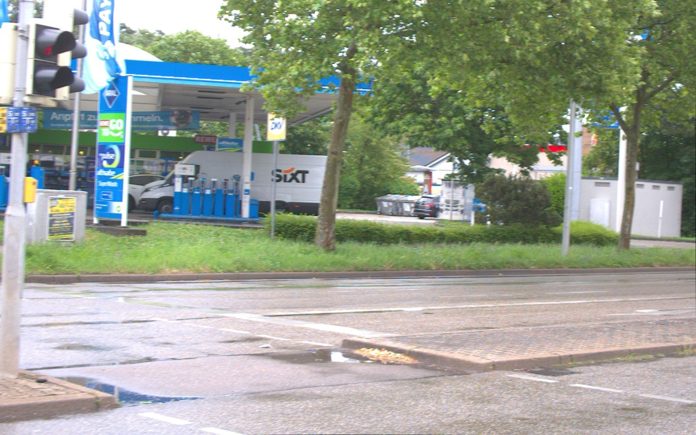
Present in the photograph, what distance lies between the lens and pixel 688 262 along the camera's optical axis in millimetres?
35859

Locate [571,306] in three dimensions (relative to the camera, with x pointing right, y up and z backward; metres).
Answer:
(3.62, -1.49, -19.93)

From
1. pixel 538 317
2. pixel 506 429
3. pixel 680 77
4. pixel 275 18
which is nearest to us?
pixel 506 429

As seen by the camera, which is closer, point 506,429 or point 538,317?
point 506,429

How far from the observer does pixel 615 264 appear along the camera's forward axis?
33324mm

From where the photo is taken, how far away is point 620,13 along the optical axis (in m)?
25.9

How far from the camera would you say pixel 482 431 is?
8667 mm

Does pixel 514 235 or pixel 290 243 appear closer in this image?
pixel 290 243

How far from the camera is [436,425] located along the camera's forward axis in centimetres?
877

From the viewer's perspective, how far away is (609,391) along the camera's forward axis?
10670mm

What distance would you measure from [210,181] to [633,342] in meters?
32.9

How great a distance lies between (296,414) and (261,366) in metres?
2.43

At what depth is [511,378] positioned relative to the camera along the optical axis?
11.4 metres

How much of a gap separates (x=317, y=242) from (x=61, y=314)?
13697 mm

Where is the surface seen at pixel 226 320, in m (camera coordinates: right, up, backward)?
(-1.47, -1.32, -15.30)

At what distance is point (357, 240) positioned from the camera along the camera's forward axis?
99.8 feet

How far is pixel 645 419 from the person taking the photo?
30.5ft

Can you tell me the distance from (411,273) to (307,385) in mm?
17635

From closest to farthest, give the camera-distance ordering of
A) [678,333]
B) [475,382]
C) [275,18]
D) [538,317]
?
1. [475,382]
2. [678,333]
3. [538,317]
4. [275,18]

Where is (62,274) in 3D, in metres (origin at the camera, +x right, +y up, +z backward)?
(-5.11, -1.10, -22.39)

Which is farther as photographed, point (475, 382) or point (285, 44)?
point (285, 44)

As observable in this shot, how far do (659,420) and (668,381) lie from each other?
229cm

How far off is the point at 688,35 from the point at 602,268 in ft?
22.2
